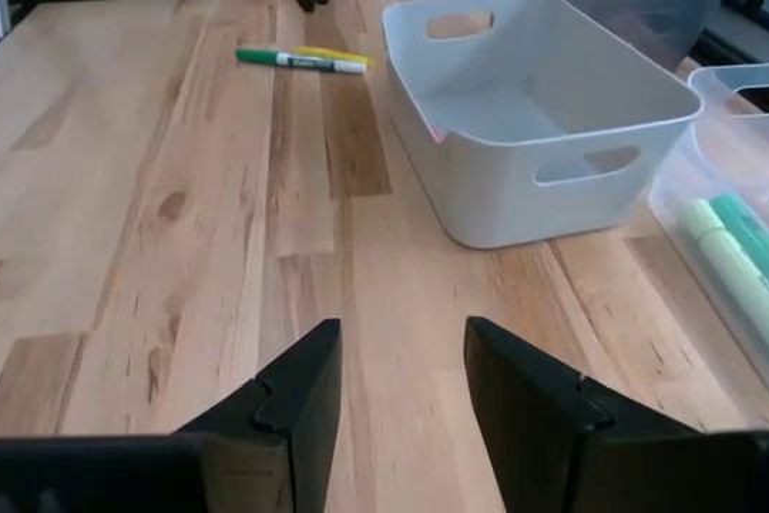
Relative to my fingers, the green marker at pixel (x=268, y=57) is on my left.
For a straight-on approach to the white bin at pixel (x=531, y=101), shift the end effector 12.9 cm right and 4.3 cm up.
Distance from the claw tips to the yellow marker at pixel (x=304, y=50) is estimated at 42.4 cm.
On the wrist cam picture, the green marker at pixel (x=268, y=57) is away from where the fingers aim, vertically, by 8.2 cm up.
The forward offset of the green marker at pixel (x=268, y=57) from the gripper's fingertips along the tool axis is 40.5 cm.
In the gripper's forward direction, the gap from the tips to the white bin at pixel (x=531, y=101) measures 31.3 cm.
